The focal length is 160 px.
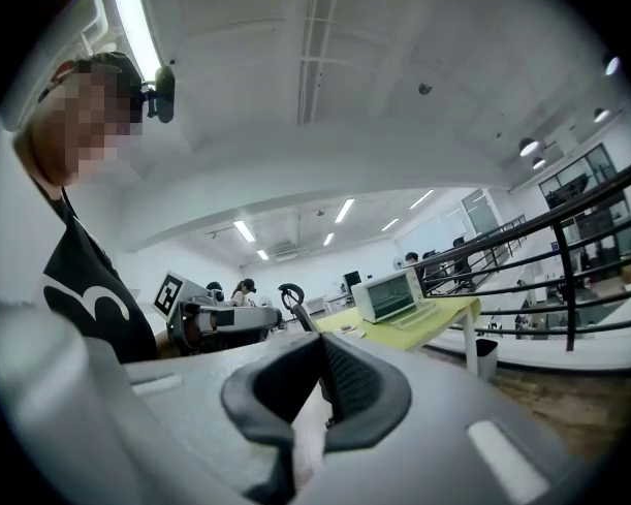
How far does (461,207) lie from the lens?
393.2 cm

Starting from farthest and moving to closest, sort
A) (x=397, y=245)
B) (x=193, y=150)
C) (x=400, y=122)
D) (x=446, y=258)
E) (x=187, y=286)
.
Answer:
(x=397, y=245) → (x=400, y=122) → (x=193, y=150) → (x=446, y=258) → (x=187, y=286)

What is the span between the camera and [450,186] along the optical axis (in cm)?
241.9

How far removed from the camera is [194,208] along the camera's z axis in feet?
5.04

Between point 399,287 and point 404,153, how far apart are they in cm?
232.2

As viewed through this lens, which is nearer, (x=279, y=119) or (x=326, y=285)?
(x=279, y=119)

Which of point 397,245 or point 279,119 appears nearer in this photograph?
point 279,119

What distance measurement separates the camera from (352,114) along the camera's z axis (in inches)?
85.32

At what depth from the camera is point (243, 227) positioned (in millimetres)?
3409

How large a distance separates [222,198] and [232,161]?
0.57 meters

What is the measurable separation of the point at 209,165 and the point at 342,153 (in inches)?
71.14

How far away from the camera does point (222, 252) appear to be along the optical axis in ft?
14.95

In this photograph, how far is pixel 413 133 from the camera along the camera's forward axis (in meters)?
2.21

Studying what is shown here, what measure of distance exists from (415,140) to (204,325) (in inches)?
140.65

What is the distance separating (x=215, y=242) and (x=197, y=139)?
9.152ft

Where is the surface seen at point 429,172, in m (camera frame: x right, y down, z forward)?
(1.930, -1.372, 2.122)

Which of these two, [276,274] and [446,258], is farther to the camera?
[276,274]

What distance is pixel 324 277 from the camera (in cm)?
585.9

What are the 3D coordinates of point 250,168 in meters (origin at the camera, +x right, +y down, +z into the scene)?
(-0.815, -1.044, 1.735)

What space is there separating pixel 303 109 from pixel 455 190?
5443 millimetres

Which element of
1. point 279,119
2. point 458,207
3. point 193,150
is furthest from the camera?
point 458,207

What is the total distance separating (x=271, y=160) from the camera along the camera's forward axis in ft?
5.88

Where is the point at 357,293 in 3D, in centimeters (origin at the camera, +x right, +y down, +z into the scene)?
(30.0, 29.4, 105.9)
